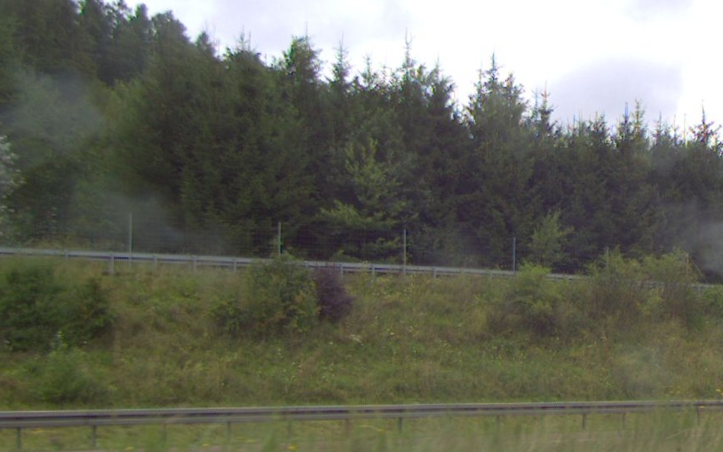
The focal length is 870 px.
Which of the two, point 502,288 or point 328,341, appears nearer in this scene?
point 328,341

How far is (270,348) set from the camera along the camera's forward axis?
27.9 metres

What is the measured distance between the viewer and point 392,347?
2938 cm

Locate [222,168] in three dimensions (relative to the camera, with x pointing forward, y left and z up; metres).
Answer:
(40.66, 5.74, 2.29)

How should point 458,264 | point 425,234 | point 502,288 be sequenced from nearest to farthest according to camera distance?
point 502,288 < point 458,264 < point 425,234

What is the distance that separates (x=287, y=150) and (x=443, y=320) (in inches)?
589

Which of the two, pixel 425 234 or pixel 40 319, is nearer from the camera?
pixel 40 319

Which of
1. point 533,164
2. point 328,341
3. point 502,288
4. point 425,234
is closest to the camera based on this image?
point 328,341

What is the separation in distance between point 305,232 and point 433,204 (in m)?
6.56

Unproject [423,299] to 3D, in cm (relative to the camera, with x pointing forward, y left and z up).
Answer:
(3241, -228, -257)

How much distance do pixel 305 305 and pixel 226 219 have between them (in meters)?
11.7

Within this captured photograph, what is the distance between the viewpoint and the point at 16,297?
85.4 ft

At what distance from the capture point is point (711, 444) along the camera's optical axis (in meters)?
4.12

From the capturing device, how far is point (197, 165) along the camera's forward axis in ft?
134

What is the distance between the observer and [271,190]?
40900 millimetres

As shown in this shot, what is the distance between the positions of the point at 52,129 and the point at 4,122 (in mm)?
2686

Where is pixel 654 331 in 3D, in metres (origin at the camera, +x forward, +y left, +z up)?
(34.15, -11.84, -4.00)

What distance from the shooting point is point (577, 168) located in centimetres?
4860

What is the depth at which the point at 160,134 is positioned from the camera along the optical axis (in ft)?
138

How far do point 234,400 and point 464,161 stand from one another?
83.8ft

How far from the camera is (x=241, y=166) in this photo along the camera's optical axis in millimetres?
40523

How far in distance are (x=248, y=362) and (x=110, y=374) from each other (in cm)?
375

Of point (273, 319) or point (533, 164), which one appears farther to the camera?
point (533, 164)
